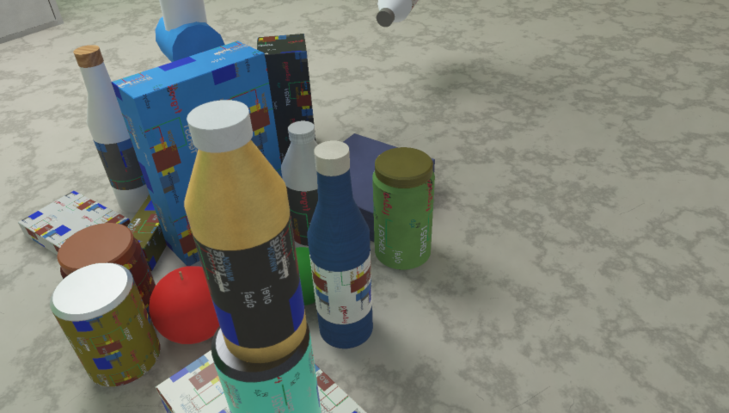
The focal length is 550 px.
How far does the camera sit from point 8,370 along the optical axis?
1.894ft

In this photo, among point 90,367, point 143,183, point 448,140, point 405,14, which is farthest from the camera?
point 405,14

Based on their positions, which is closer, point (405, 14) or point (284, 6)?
point (405, 14)

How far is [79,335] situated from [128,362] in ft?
0.19

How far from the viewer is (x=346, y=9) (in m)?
1.46

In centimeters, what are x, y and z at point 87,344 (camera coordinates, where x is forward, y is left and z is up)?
(51.0, 25.9, -12.9)

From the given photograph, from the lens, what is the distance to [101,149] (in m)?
0.72

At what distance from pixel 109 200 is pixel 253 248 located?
614mm

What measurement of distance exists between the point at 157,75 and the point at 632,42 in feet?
3.46

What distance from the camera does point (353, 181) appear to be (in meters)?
0.74

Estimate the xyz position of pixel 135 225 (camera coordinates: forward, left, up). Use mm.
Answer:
(701, 294, -25)

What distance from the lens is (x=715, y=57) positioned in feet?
3.74

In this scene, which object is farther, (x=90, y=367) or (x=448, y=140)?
(x=448, y=140)

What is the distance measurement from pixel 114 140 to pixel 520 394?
0.58 metres

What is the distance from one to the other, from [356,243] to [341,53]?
2.664 ft

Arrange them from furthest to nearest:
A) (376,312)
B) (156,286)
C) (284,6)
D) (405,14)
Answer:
(284,6) > (405,14) > (376,312) > (156,286)

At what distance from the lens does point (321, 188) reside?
47.8cm

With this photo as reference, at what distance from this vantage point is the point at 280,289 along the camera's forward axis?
0.32m

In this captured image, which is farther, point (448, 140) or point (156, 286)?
point (448, 140)

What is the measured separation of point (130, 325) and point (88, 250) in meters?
0.11

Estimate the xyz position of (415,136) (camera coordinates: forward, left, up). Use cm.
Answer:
(92.8, -8.7, 11.9)

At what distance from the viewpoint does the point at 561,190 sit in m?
0.79

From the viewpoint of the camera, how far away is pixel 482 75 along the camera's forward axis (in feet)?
3.64
